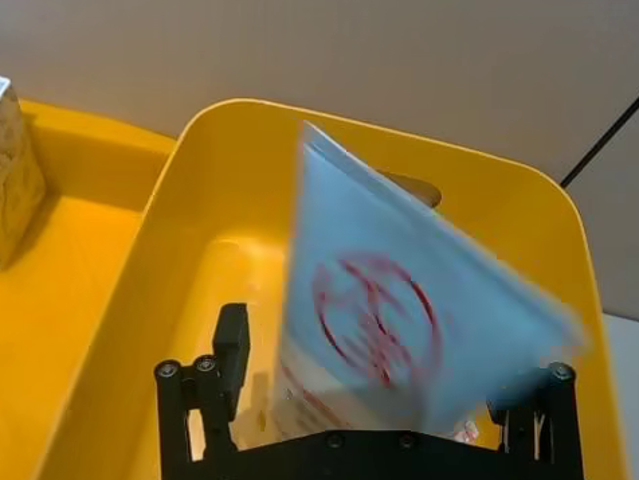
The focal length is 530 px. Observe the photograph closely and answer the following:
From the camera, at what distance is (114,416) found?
23.2 cm

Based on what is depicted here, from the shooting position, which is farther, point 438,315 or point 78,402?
point 78,402

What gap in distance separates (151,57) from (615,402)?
0.855 ft

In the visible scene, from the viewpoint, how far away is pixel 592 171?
0.270m

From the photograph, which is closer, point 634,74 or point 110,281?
point 634,74

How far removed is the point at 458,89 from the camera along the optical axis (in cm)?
24.2

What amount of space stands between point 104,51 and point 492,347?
0.233 metres

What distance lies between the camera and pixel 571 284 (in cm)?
25.7

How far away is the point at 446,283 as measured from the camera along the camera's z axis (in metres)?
0.117

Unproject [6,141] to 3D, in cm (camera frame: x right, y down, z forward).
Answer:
(-15.9, -5.0, 26.6)

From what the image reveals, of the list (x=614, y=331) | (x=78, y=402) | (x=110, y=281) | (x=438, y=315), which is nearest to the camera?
(x=438, y=315)

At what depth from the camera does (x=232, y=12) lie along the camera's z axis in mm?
228

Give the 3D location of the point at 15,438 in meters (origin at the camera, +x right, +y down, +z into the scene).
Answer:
(-0.155, 0.101, 0.273)

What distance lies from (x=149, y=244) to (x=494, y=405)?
155 millimetres

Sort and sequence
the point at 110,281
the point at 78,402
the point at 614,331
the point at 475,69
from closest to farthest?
1. the point at 78,402
2. the point at 475,69
3. the point at 110,281
4. the point at 614,331

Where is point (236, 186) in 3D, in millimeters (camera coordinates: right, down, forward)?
(-48, -32, 309)

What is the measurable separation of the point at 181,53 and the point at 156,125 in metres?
0.059

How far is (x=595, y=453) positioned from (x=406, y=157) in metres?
0.160

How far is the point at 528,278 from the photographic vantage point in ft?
0.957

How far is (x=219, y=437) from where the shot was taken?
133 millimetres

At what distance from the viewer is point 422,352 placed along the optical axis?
13.0 cm

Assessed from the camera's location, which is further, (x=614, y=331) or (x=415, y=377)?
(x=614, y=331)

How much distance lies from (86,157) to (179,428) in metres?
0.223
